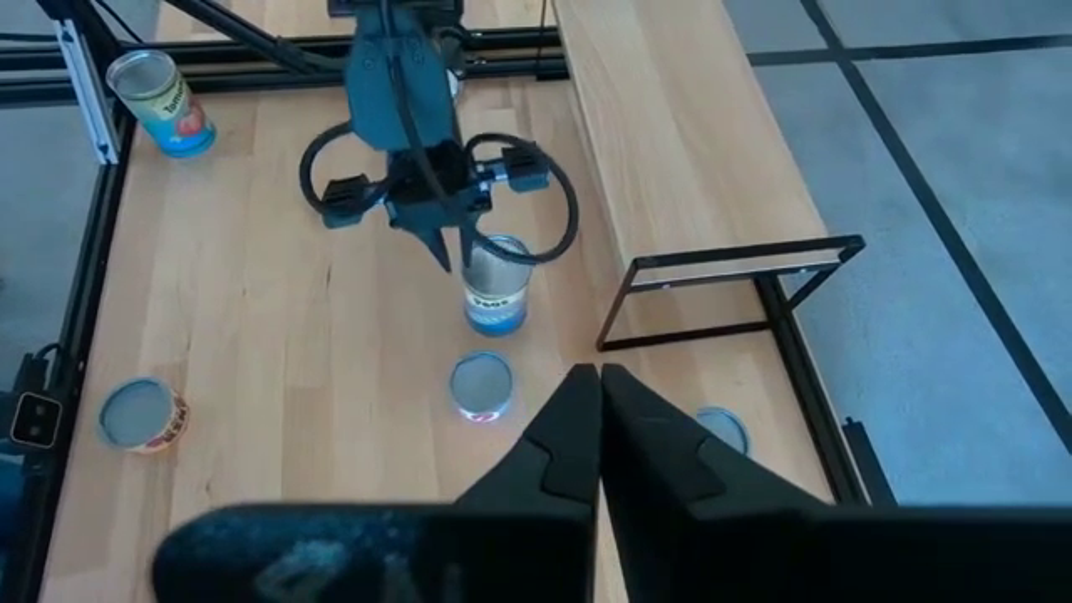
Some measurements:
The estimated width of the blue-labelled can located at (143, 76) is 2.5 in.
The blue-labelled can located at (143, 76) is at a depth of 22.8 in.
